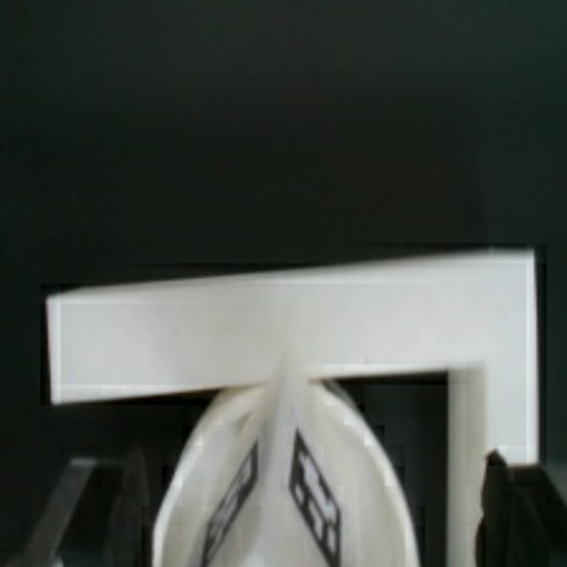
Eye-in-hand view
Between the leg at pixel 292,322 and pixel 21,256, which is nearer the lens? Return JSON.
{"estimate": "leg at pixel 292,322"}
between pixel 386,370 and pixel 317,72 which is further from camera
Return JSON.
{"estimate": "pixel 317,72"}
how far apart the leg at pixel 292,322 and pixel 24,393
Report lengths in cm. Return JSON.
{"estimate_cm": 11.3}
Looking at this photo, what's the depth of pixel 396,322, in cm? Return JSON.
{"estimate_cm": 14.4}
